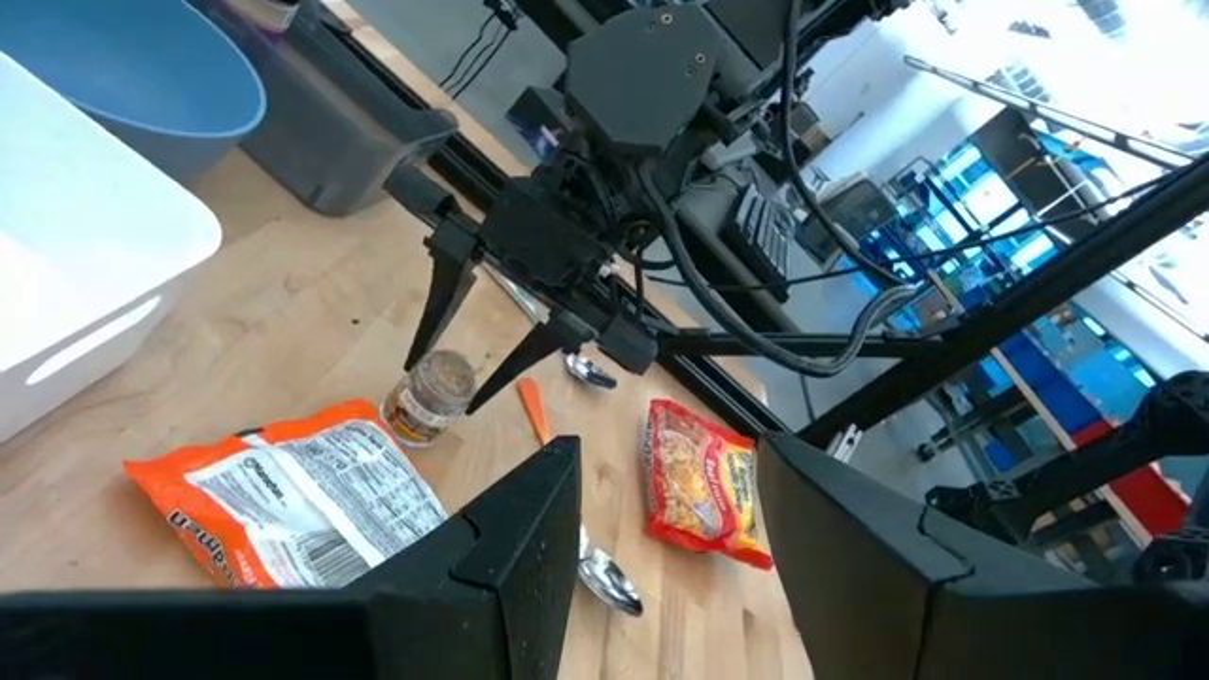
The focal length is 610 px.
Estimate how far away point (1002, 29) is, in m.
4.049
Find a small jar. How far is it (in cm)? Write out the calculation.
Pixel: (425, 403)
Opposite edges: (407, 374), (454, 421)
Span in the image = sqrt((454 - 407)**2 + (421 - 374)**2) = 66 px
Real span ~ 3.8 cm
Depth = focal length * real span / span in the image = 610 * 3.8 / 66 = 35.1 cm
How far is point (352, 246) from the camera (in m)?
0.450
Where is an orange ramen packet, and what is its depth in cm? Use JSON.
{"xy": [291, 501], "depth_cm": 27.0}
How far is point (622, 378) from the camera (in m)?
0.611
